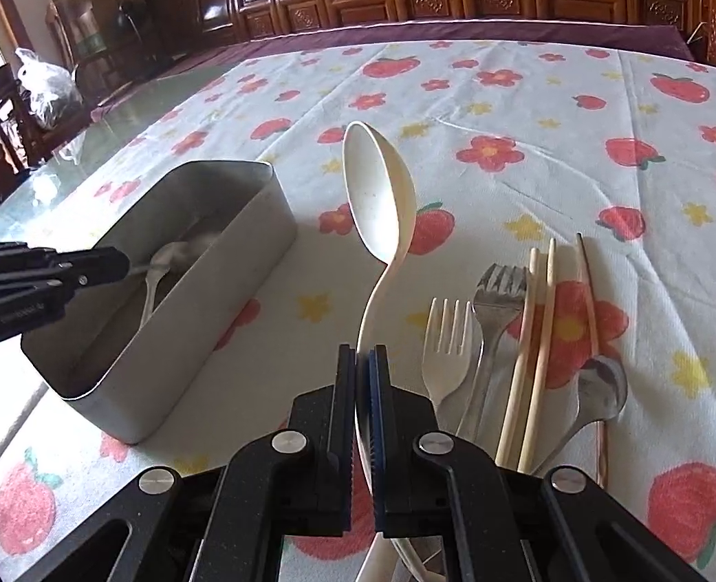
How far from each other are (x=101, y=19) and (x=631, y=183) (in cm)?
208.3

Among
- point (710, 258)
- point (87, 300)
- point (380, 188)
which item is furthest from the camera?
point (87, 300)

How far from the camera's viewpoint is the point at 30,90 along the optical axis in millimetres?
1340

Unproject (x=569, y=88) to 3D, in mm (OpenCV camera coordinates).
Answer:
(229, -213, 377)

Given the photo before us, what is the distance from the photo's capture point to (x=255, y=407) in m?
0.22

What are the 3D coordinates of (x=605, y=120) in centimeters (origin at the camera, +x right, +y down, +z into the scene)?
(23.2, -15.5, 32.3)

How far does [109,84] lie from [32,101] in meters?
0.41

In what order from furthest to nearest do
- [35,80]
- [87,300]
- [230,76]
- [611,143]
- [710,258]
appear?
[35,80] > [230,76] > [611,143] > [87,300] > [710,258]

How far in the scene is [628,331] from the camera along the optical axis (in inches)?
7.52

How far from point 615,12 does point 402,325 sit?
1.14 metres

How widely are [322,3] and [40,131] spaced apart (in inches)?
46.24

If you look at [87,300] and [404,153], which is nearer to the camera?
[87,300]

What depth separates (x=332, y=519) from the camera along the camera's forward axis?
0.230 ft

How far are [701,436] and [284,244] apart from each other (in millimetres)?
283

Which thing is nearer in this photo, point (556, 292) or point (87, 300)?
point (556, 292)

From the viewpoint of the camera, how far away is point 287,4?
50.27 inches

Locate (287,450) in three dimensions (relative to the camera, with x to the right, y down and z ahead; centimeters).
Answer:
(-1.4, 3.2, 7.9)

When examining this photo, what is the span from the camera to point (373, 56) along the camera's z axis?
56.8 cm

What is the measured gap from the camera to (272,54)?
1160 millimetres

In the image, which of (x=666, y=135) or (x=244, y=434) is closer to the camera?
(x=244, y=434)

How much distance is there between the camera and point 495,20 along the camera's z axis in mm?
938

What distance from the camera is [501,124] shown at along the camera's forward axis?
0.35 metres

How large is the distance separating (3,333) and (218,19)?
1818mm
